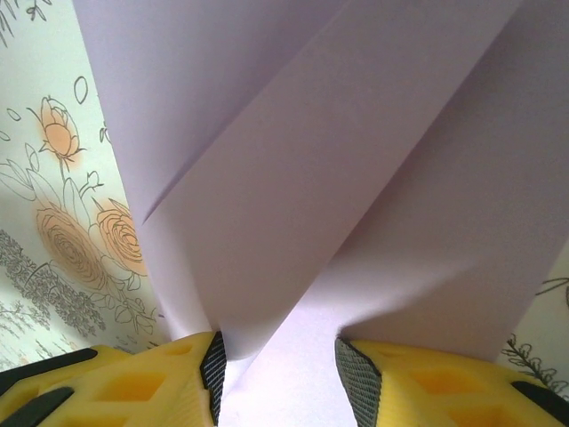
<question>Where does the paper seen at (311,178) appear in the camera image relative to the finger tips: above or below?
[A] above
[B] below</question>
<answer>[A]</answer>
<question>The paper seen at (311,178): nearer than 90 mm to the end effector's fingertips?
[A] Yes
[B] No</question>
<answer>[A]</answer>
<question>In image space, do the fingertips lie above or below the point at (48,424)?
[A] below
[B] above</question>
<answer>[B]</answer>
